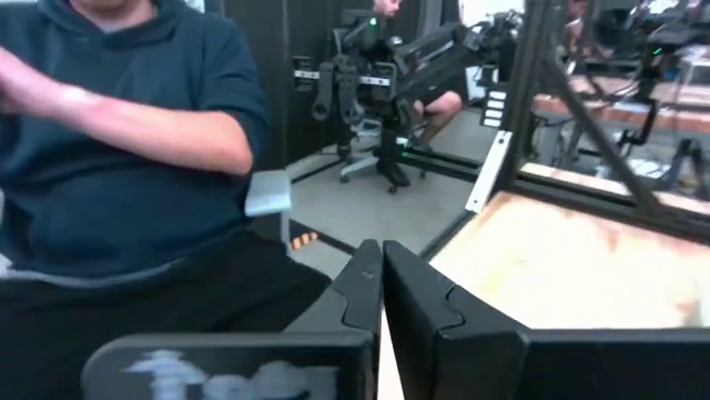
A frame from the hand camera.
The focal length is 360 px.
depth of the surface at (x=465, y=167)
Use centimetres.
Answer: 69.6 cm
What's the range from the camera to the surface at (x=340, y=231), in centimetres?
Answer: 211.1 cm
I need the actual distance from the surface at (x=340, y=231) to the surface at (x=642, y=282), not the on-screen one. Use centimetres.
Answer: 173.9 cm
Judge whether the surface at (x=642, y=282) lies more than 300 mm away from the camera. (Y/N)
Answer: Y
